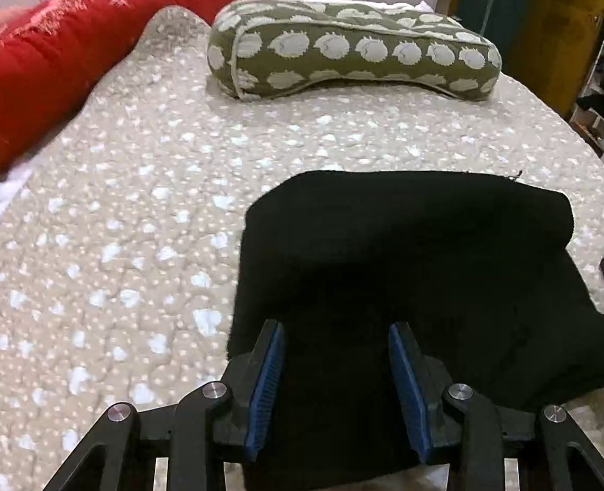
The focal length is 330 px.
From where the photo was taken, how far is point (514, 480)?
11.2 cm

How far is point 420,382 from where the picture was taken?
8.0 centimetres

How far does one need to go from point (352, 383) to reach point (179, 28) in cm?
60.7

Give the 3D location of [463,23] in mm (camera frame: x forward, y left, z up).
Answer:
(2237, -1422, 2087)

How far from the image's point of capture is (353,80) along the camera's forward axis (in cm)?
40.9

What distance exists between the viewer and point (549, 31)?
173.3 centimetres

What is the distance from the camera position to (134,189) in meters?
0.253

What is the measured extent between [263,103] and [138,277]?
0.258 metres

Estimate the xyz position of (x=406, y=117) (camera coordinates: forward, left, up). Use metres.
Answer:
(0.352, -0.121, 0.153)

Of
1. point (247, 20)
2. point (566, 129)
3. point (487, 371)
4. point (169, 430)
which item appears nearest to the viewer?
point (169, 430)

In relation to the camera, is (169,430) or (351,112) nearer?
(169,430)

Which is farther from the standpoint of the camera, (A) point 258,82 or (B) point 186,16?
(B) point 186,16

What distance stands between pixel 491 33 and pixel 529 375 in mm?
3497

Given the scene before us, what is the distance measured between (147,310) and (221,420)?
0.435 feet

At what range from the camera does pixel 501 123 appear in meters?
0.374

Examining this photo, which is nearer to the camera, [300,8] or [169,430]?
[169,430]

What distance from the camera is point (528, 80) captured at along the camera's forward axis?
2192mm

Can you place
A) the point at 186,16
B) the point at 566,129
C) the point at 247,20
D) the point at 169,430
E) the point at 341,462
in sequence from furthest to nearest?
the point at 186,16 → the point at 566,129 → the point at 247,20 → the point at 341,462 → the point at 169,430

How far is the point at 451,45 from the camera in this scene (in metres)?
0.348

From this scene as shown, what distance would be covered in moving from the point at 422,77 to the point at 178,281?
1.301 ft

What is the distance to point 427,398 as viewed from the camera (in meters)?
0.073

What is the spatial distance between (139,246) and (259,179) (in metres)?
0.109

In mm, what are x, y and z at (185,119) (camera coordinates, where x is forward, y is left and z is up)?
(339, 136, 143)
